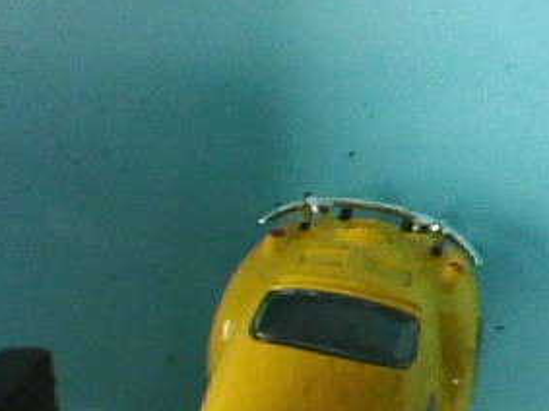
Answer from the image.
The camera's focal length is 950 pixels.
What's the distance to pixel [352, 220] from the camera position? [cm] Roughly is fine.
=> 17 centimetres
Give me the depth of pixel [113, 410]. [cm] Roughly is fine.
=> 20 centimetres
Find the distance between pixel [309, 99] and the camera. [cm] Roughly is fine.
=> 20 centimetres
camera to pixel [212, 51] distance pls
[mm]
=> 208 millimetres
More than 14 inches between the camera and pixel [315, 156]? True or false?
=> false
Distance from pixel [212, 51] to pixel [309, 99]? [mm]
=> 25 millimetres
